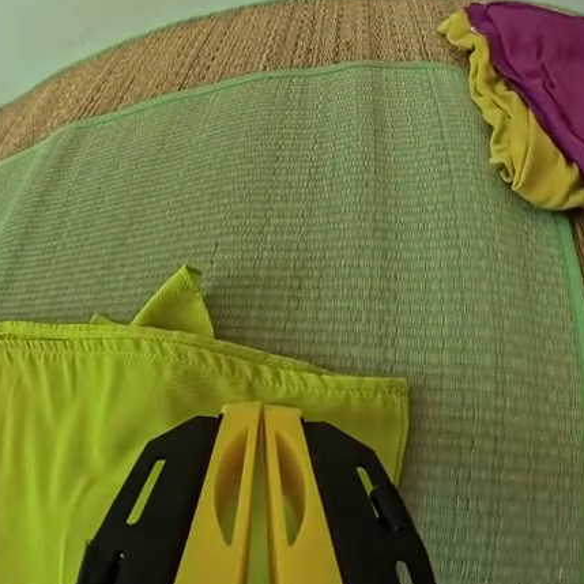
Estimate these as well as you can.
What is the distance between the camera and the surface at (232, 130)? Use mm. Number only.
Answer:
342
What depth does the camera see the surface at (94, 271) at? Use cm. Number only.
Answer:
29.8
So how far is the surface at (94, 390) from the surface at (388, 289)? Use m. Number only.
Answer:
0.199
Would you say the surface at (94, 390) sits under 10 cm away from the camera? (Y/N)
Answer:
N
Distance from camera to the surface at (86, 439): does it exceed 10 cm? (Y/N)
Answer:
Y
